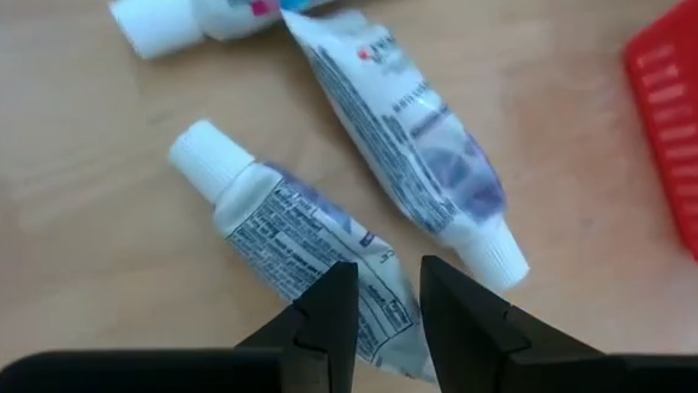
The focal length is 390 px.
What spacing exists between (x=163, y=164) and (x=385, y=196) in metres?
0.07

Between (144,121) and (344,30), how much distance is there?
0.06m

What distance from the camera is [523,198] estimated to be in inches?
5.41

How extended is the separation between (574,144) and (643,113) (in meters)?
0.03

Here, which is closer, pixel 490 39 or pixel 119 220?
pixel 119 220

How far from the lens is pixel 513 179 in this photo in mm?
137

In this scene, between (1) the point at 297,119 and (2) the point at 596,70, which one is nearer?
(1) the point at 297,119

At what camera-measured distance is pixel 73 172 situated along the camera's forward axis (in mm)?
111

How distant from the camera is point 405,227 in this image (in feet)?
0.42

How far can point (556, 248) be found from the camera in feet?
0.46

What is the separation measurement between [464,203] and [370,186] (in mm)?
31

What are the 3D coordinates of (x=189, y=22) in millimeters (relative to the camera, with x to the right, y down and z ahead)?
(-43, -46, 104)

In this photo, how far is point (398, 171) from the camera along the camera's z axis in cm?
10.8

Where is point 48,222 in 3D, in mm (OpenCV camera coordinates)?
(-85, 8, 110)

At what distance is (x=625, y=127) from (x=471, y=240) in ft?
0.28

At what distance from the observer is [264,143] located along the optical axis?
121 mm

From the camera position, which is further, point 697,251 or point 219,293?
point 697,251

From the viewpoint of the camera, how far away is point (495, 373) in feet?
0.20

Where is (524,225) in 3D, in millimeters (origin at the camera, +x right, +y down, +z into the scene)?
(62, 10, 137)

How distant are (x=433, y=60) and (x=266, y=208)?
0.08 m

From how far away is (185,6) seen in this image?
0.10m
